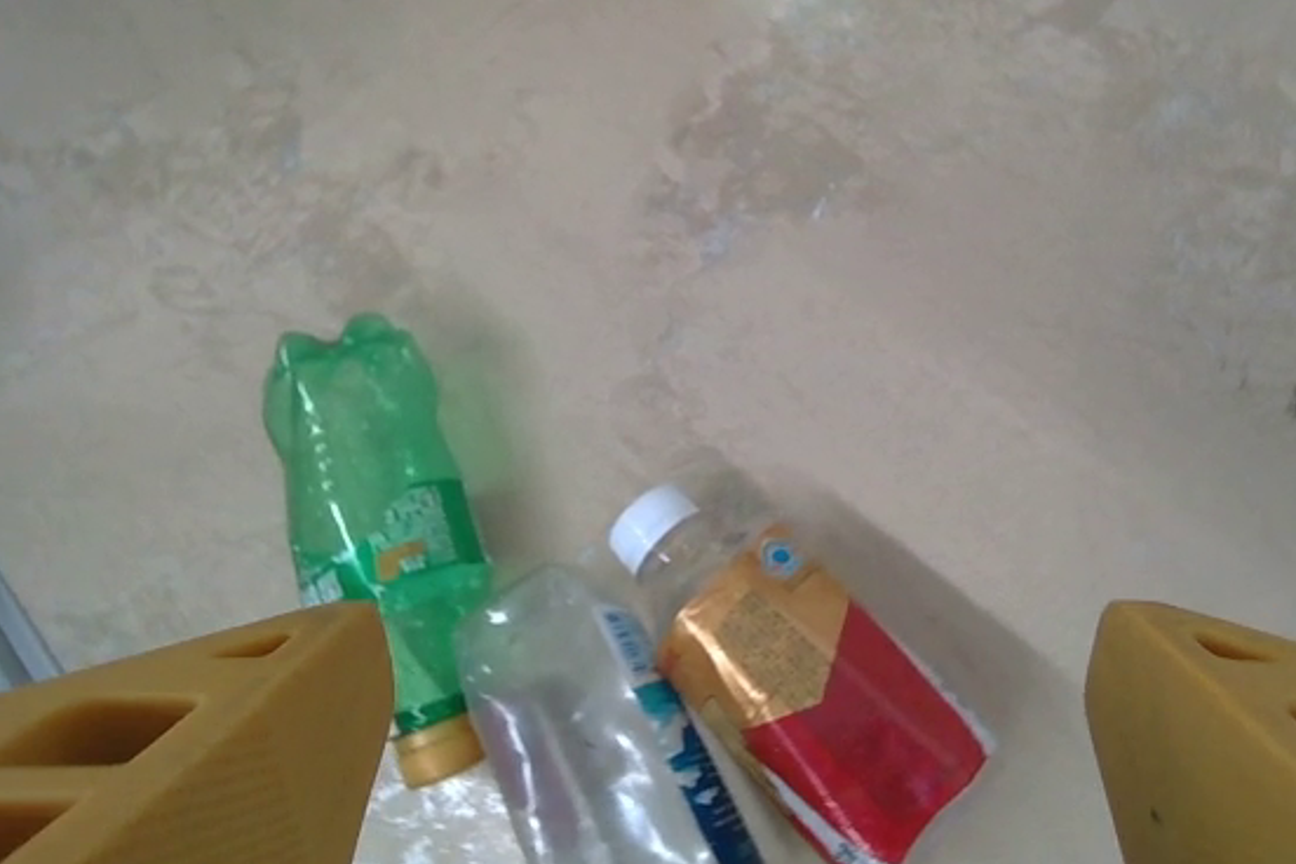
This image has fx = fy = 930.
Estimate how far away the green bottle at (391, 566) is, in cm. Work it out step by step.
Real size: about 15.4 cm
Edges: (325, 340), (452, 772)
Apparent size = sqrt((452 - 325)^2 + (772 - 340)^2) = 450 px
Distance = focal length * real size / apparent size = 930 * 15.4 / 450 = 31.8 cm
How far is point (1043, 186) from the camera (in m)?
0.36
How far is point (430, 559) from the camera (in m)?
0.31
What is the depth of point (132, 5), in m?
0.51
